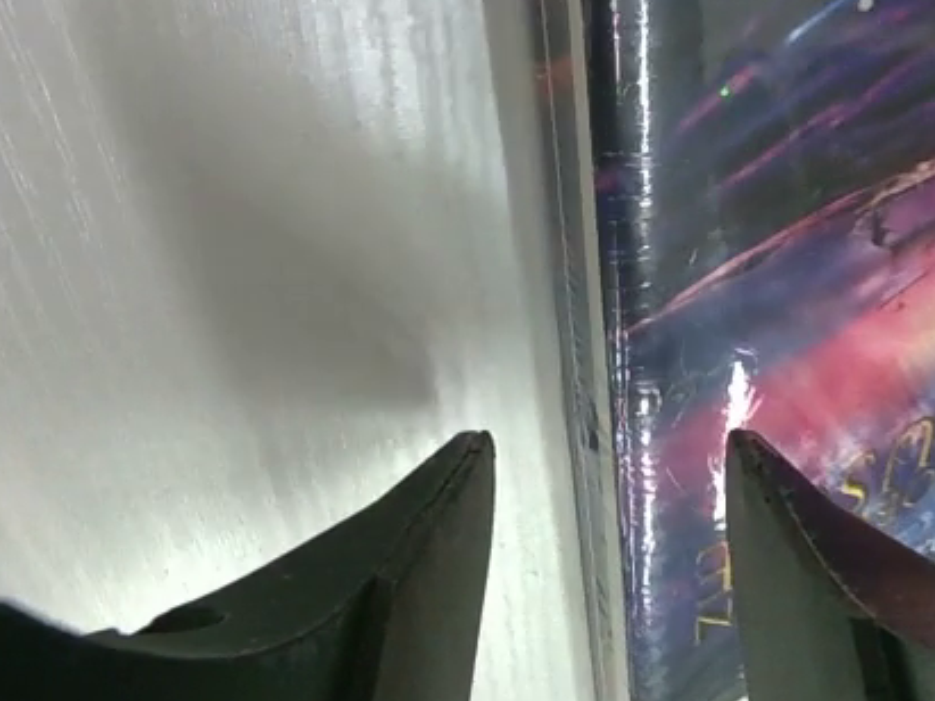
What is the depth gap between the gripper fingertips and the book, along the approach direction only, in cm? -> 4.2 centimeters
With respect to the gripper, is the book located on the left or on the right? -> right
